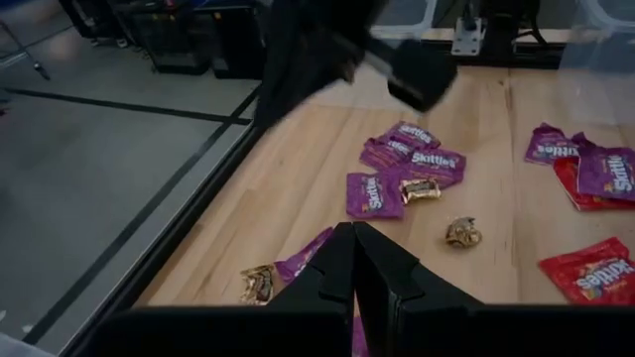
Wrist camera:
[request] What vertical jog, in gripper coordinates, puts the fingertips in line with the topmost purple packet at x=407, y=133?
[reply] Down by 43 millimetres.
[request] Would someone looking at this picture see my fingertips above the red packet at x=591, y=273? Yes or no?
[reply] Yes.
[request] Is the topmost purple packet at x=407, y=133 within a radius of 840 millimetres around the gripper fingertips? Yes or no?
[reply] Yes.
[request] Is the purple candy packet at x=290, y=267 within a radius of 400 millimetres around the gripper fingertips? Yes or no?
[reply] Yes.
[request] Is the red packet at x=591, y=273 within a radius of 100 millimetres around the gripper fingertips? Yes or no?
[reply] No.
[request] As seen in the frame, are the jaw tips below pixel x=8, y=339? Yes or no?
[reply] No.
